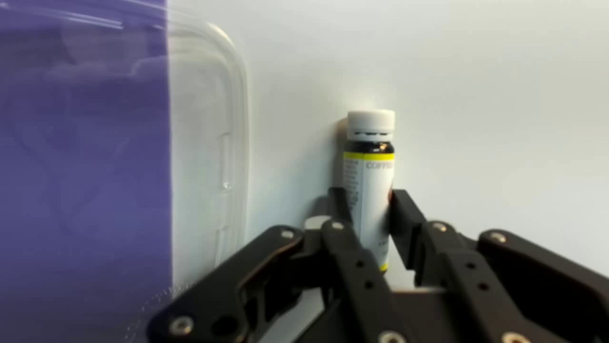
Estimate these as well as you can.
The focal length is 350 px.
* **the spot at pixel (46, 153) distance from viewpoint:** 161 mm
* **the spot at pixel (573, 93) farther than the small white-capped bottle at pixel (370, 188) by:** 38 mm
* **the spot at pixel (184, 127) / the small white-capped bottle at pixel (370, 188) distance:** 93 mm
* **real distance the spot at pixel (123, 239) to the spot at pixel (466, 95):** 193 mm
* **camera-to-spot at pixel (184, 127) distance:** 168 mm
